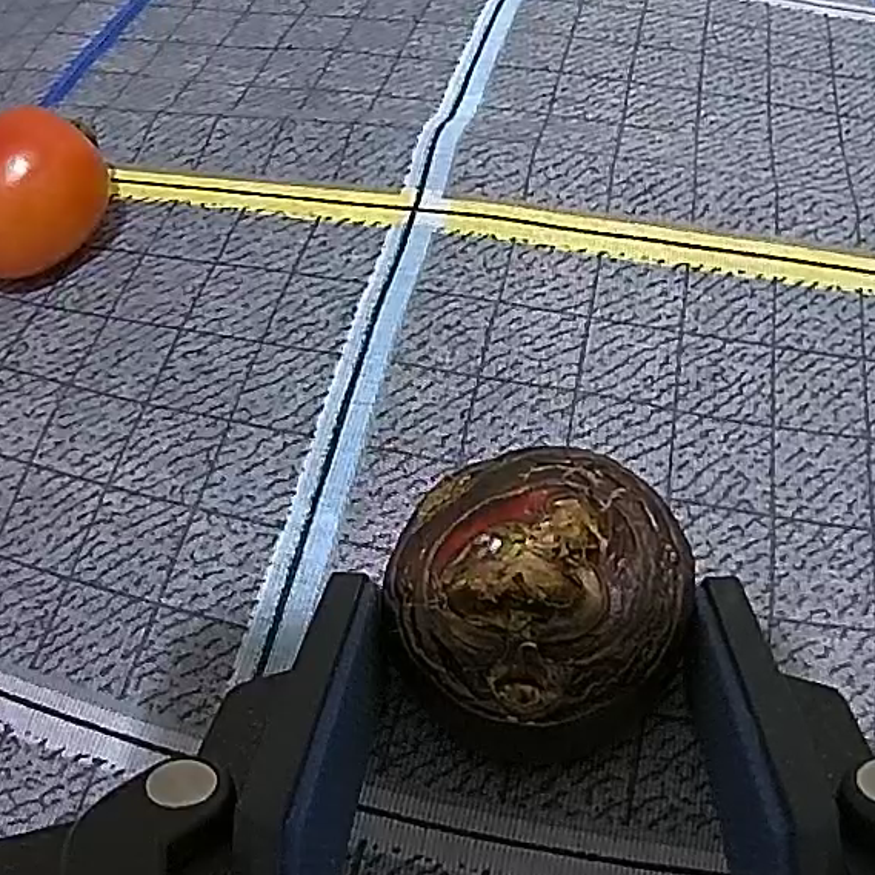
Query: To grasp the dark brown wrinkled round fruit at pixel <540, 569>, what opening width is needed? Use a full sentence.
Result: Width-wise, the dark brown wrinkled round fruit at pixel <540, 569> comes in at 3.6 cm.
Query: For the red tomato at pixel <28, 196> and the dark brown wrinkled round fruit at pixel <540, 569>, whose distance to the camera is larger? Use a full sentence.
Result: Ranking the red tomato at pixel <28, 196> and the dark brown wrinkled round fruit at pixel <540, 569> by depth, the farther comes out as the red tomato.
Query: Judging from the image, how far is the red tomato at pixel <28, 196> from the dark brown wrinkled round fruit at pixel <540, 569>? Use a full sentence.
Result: As the crow flies, the red tomato at pixel <28, 196> to the dark brown wrinkled round fruit at pixel <540, 569> is 11.8 cm.
